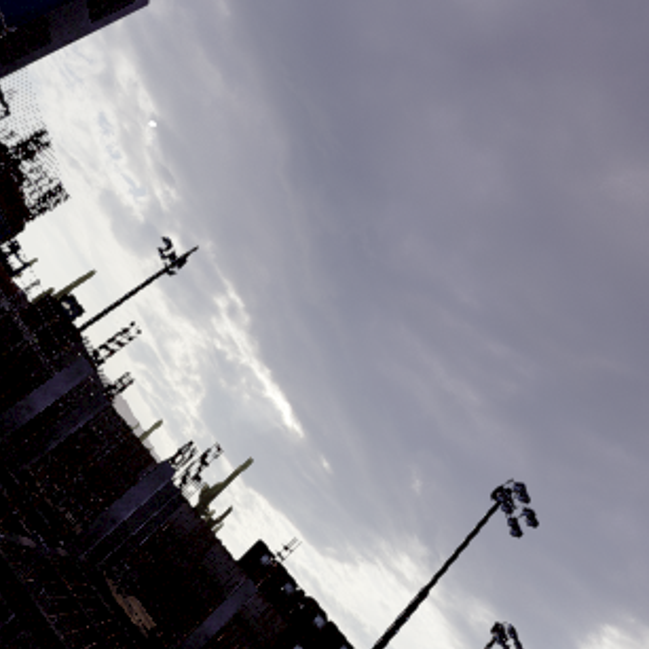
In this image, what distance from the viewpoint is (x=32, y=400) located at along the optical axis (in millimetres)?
25060

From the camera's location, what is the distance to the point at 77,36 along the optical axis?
26.6 m

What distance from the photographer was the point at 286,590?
59558 mm

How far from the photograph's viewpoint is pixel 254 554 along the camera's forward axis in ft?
197

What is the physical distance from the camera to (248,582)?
2903 cm

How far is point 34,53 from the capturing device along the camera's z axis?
25.8m

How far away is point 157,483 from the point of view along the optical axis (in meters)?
24.8

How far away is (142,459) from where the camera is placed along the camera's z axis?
56.2m
